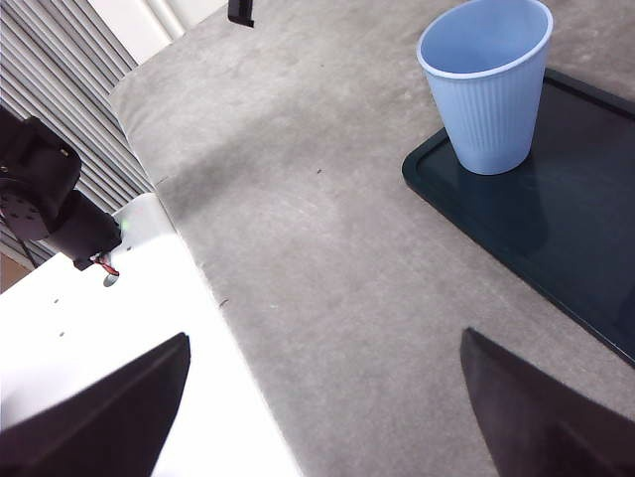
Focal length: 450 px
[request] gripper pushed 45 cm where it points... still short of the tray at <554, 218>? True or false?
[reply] false
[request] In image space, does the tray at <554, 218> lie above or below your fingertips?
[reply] above
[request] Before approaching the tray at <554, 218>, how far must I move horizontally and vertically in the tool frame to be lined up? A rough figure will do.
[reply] right: 16 cm, down: 3 cm
